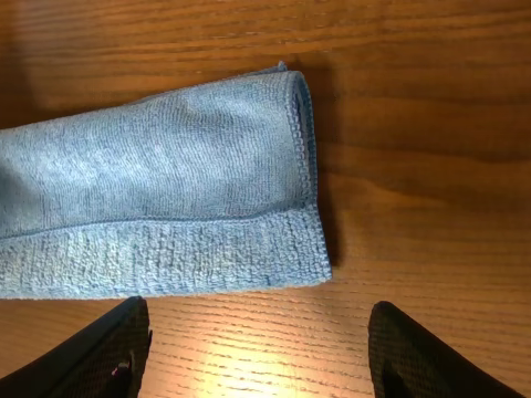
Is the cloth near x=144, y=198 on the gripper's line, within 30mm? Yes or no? no
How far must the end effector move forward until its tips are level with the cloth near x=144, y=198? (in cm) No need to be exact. roughly 10cm
